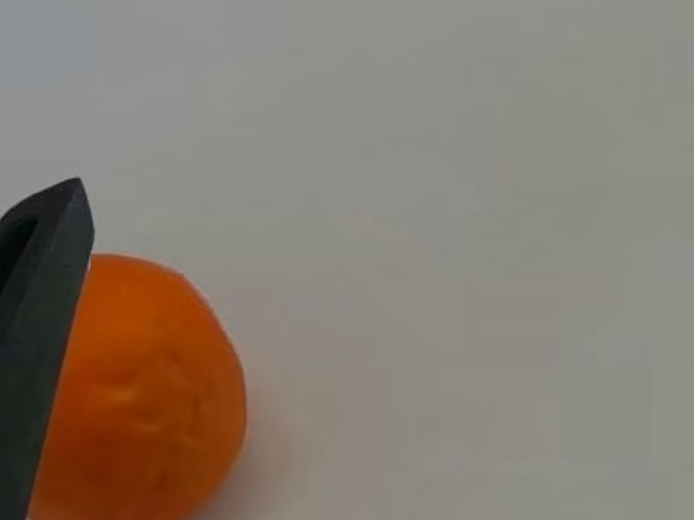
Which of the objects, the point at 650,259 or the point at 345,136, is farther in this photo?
the point at 345,136

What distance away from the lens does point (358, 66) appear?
1.403 feet

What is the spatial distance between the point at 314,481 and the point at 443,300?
0.255 feet

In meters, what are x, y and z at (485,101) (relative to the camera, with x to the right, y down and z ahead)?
(0.058, -0.067, 0.394)

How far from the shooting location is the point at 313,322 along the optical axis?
0.33 meters

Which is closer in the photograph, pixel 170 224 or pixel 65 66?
pixel 170 224

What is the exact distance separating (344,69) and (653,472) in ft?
0.78

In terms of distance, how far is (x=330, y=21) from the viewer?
0.46 metres

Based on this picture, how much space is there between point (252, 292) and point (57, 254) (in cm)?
23.4

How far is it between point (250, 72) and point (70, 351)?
23.7 centimetres

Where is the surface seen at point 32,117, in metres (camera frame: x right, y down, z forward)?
(-0.150, -0.069, 0.452)

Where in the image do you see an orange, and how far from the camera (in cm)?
(142, 399), 23.3 cm

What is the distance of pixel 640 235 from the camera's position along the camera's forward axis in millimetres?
324

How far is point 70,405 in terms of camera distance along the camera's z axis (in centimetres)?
22.9

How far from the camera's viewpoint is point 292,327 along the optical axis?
32.7 centimetres

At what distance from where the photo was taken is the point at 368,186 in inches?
14.58

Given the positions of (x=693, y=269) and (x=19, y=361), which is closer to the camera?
(x=19, y=361)

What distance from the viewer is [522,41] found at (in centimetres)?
41.6
